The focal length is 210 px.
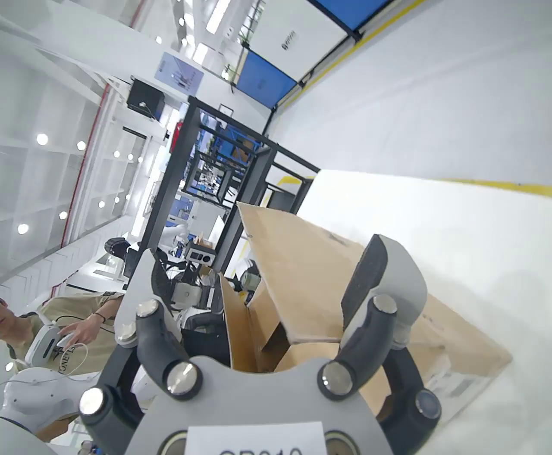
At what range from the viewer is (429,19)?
1.34m

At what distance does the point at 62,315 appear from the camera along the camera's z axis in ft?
3.00

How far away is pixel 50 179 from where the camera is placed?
378.3cm

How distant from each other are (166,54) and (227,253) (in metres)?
3.69

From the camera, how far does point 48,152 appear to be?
138.82 inches

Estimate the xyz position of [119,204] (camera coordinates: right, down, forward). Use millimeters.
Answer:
(-3936, -531, 5347)

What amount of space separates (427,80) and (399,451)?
5.817 feet

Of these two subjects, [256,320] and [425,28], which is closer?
[256,320]

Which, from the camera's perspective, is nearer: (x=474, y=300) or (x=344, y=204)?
(x=474, y=300)

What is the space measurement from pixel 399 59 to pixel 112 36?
3.82m

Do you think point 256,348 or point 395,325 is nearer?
point 395,325

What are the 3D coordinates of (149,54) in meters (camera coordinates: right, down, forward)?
(-1.809, -2.554, 2.932)

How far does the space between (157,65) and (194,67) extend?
0.54m

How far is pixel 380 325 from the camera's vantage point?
0.221ft

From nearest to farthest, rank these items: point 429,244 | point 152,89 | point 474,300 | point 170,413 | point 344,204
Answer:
point 170,413 < point 474,300 < point 429,244 < point 344,204 < point 152,89

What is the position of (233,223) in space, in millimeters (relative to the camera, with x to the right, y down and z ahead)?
(-175, -6, 974)

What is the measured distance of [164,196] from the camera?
77.9 cm

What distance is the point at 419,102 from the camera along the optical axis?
1215 mm

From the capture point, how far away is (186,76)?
10.253 feet

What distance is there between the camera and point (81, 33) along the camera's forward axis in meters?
2.65

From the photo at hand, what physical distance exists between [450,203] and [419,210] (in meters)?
0.05

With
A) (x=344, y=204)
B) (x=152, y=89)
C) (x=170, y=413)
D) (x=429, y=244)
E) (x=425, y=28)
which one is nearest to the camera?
(x=170, y=413)

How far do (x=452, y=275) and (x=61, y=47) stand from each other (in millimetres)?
4826
